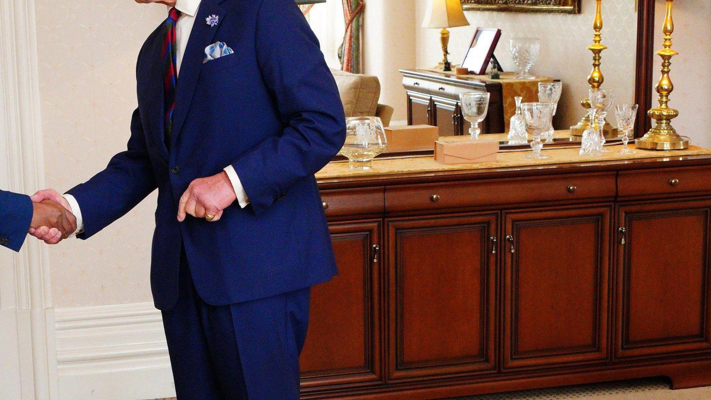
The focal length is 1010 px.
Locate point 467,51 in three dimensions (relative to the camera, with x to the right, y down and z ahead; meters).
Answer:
(0.44, -0.59, 4.04)

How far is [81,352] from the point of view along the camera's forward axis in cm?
395

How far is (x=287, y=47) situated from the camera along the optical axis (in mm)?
2146

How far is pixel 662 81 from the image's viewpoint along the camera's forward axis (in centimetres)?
407

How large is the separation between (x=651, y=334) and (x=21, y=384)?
2464mm

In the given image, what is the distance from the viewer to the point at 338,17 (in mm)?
3888

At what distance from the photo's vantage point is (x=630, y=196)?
3.88 meters

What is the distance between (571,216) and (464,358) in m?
0.66

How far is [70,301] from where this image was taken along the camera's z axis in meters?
3.95

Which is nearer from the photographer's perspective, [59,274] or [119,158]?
[119,158]

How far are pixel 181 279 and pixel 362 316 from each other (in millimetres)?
1509

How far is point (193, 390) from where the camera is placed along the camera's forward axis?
2347 millimetres

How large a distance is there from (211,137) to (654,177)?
2.21 m

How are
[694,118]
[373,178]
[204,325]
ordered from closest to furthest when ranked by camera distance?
[204,325] < [373,178] < [694,118]

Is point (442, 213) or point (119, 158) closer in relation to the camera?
point (119, 158)

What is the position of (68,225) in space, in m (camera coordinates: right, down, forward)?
(-0.72, 0.06, 2.50)

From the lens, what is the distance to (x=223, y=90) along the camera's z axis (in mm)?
2167

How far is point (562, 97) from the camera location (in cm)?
422

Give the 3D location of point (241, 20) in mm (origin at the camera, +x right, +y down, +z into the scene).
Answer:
(-247, -389, 2168)

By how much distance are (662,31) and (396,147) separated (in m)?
1.21

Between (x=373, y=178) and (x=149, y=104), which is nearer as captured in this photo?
(x=149, y=104)

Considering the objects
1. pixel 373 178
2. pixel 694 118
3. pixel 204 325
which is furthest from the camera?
pixel 694 118

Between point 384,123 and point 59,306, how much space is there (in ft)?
4.87
